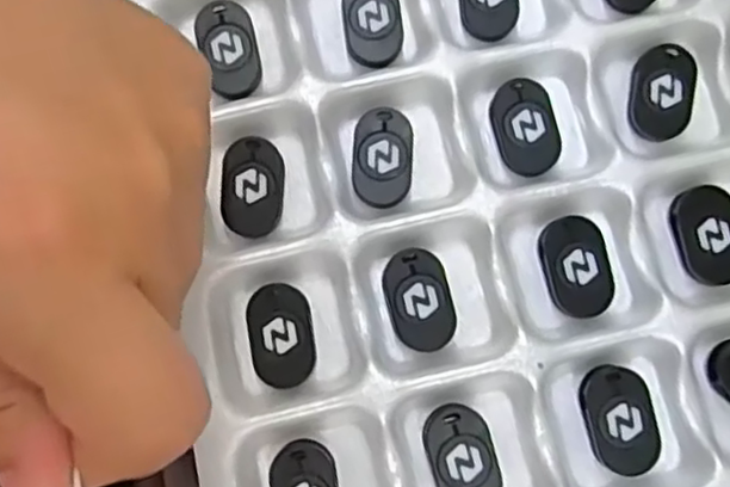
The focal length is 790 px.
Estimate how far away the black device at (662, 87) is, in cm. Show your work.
Endpoints: (668, 44), (656, 142)
True span: about 3.0 cm
Span in pixels = sqrt((668 - 656)^2 + (142 - 44)^2) = 99 px
Depth = focal length * true span / span in pixels = 790 * 3.0 / 99 = 23.9 cm
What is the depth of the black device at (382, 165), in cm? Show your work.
Endpoints: (385, 108), (380, 210)
True span: about 3.0 cm
Span in pixels = sqrt((385 - 380)^2 + (210 - 108)^2) = 102 px
Depth = focal length * true span / span in pixels = 790 * 3.0 / 102 = 23.2 cm
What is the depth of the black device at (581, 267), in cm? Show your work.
Endpoints: (563, 217), (589, 318)
True span: about 3.0 cm
Span in pixels = sqrt((589 - 563)^2 + (318 - 217)^2) = 104 px
Depth = focal length * true span / span in pixels = 790 * 3.0 / 104 = 22.8 cm
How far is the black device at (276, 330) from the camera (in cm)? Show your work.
Endpoints: (274, 284), (289, 389)
True span: about 3.0 cm
Span in pixels = sqrt((289 - 274)^2 + (389 - 284)^2) = 106 px
Depth = focal length * true span / span in pixels = 790 * 3.0 / 106 = 22.4 cm
